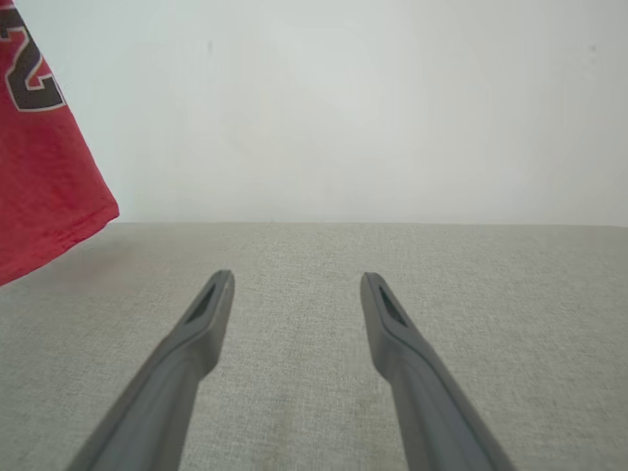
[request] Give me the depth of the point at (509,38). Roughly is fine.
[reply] 45cm
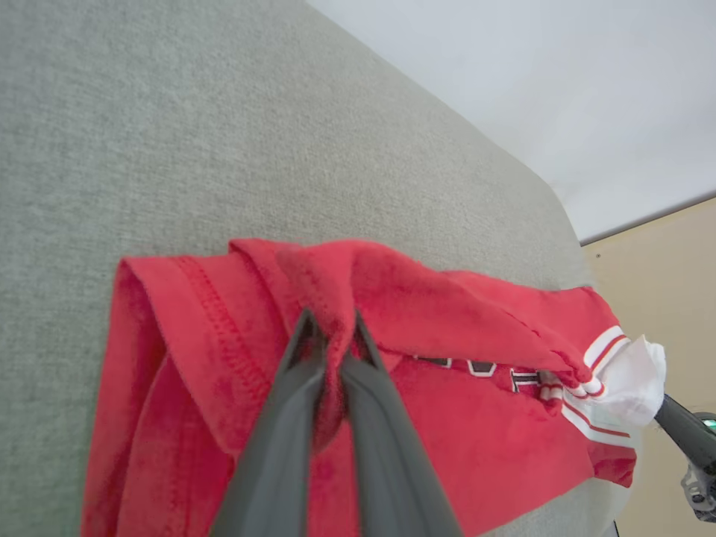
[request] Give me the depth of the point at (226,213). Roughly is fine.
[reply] 14cm
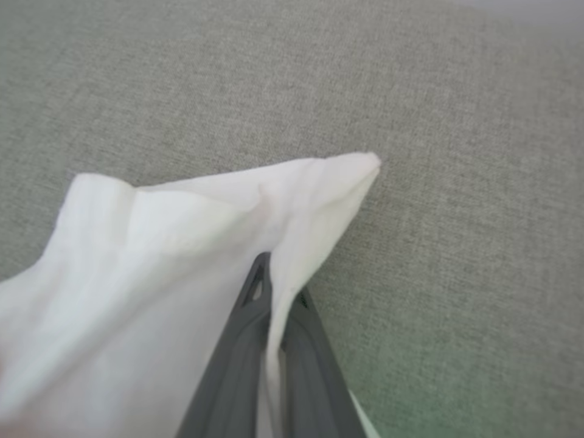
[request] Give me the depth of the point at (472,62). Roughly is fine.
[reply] 15cm
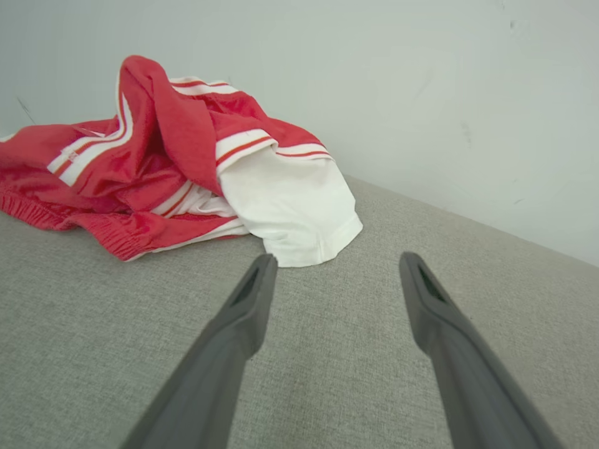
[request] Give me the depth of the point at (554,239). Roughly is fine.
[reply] 58cm
